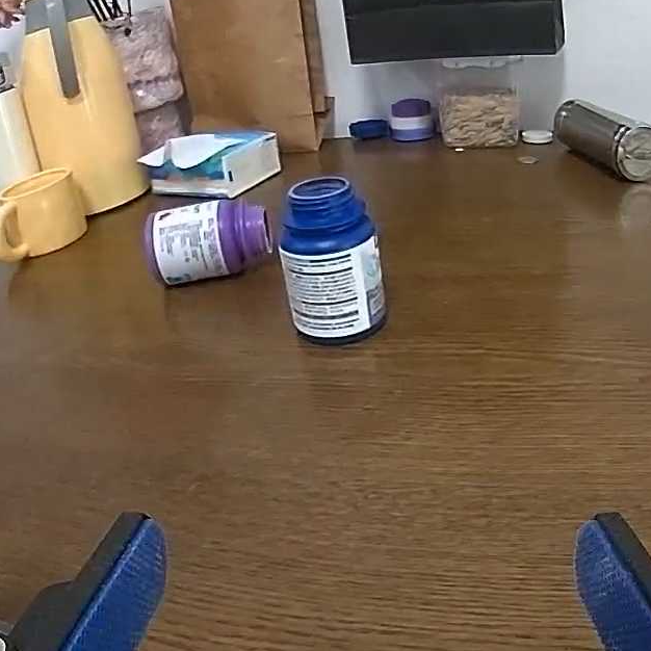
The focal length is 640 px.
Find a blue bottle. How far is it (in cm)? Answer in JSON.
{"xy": [331, 256], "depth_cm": 38.2}
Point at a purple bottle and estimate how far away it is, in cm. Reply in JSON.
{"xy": [222, 237], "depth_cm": 49.2}
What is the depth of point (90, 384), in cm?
41.0
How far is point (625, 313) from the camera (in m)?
0.410
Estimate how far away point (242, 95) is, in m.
0.825
